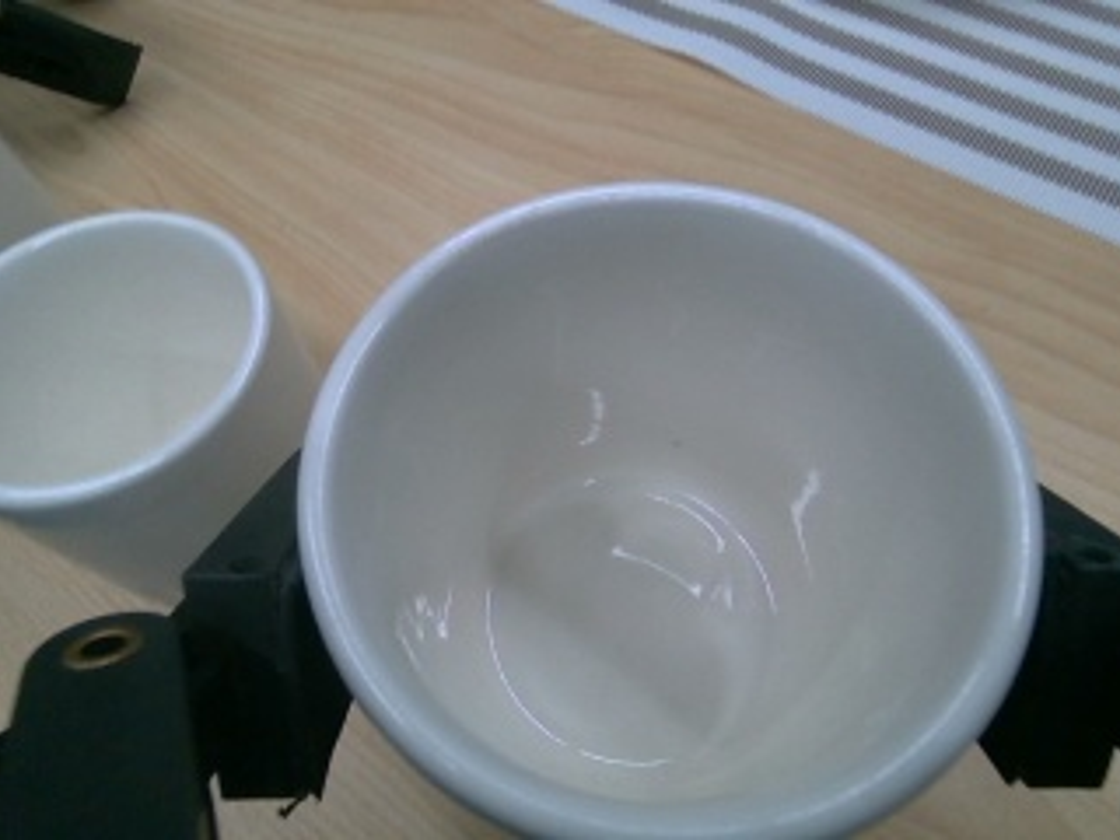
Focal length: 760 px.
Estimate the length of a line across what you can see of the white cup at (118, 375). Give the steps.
True size ≈ 6.0 cm
Edges: (7, 516), (229, 237)
Size in pixels = √((229 − 7)² + (516 − 237)²) = 357 px
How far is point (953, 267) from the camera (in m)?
0.222
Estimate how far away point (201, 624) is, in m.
0.066
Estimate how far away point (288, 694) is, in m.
0.067
